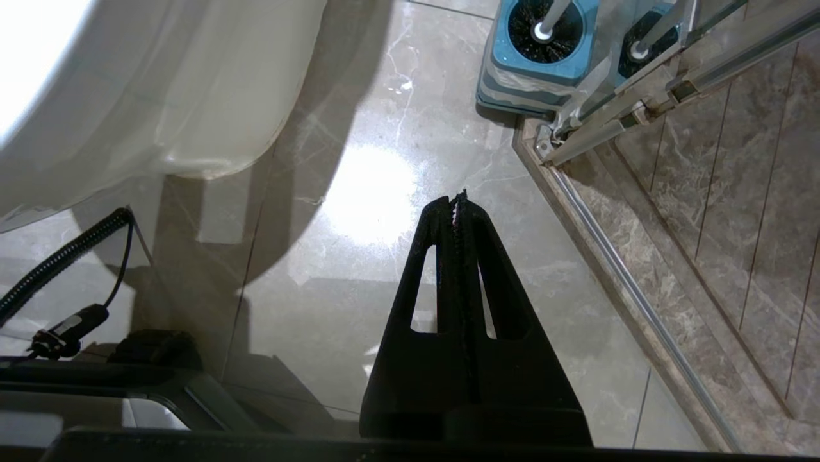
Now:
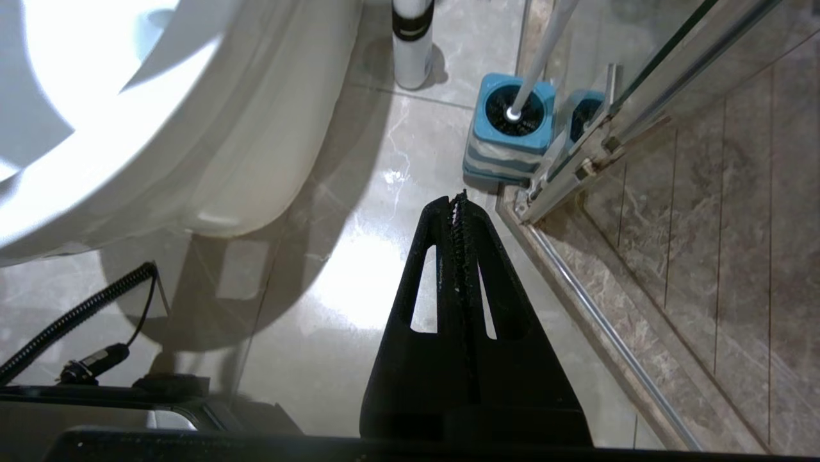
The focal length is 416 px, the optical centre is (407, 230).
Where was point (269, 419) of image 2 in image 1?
[267, 373]
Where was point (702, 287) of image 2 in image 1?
[740, 237]
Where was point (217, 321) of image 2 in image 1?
[204, 271]
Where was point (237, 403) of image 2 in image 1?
[232, 356]
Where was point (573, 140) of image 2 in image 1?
[622, 74]
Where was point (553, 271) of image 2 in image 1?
[574, 219]
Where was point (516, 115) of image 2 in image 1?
[547, 34]
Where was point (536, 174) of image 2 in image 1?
[564, 108]
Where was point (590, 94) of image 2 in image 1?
[654, 7]
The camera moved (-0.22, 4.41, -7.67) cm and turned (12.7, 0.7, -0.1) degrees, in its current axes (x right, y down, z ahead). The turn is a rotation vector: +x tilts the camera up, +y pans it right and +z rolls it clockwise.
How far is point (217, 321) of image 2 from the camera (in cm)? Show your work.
In image 1: (204, 271)
Lens distortion: small
Without the rotation = (204, 271) rotated by (-12.7, -0.7, 0.1) degrees = (187, 368)
Parallax in y = 368 - 321 = 47 px
Pixels from centre = 368 - 230 = 138 px
Depth = (focal length · move down - pixels from centre · move ahead) / parallax = (416 · 4.41 - 138 · (-7.67)) / 47 = (1834.56 - (-1058.46)) / 47 = 2893.02 / 47 = 61.6 cm
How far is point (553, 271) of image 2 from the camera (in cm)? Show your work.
In image 1: (574, 219)
Lens distortion: small
Without the rotation = (574, 219) rotated by (-12.7, -0.7, 0.1) degrees = (571, 312)
Parallax in y = 312 - 271 = 41 px
Pixels from centre = 312 - 230 = 82 px
Depth = (focal length · move down - pixels from centre · move ahead) / parallax = (416 · 4.41 - 82 · (-7.67)) / 41 = (1834.56 - (-628.94)) / 41 = 2463.5 / 41 = 60.1 cm
